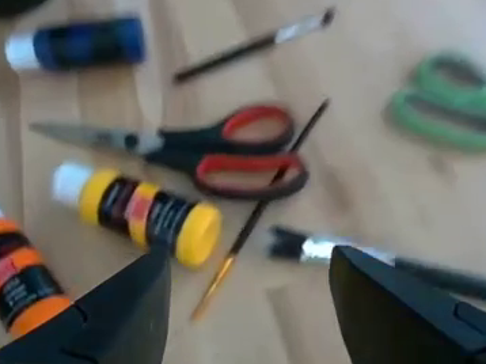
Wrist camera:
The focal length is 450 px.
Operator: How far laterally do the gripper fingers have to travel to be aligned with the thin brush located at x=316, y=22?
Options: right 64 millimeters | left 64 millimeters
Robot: right 64 millimeters
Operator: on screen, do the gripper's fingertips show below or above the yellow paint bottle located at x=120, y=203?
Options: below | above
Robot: below
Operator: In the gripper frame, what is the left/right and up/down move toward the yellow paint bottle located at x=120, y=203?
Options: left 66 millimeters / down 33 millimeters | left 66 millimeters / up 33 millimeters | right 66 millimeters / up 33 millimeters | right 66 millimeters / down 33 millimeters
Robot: left 66 millimeters / down 33 millimeters
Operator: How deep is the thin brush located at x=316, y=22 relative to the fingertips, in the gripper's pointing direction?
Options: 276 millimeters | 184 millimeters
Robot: 276 millimeters
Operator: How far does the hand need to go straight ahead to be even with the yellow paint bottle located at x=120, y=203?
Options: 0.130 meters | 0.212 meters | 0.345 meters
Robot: 0.130 meters
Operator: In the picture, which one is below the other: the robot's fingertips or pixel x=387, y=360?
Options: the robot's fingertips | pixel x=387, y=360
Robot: pixel x=387, y=360
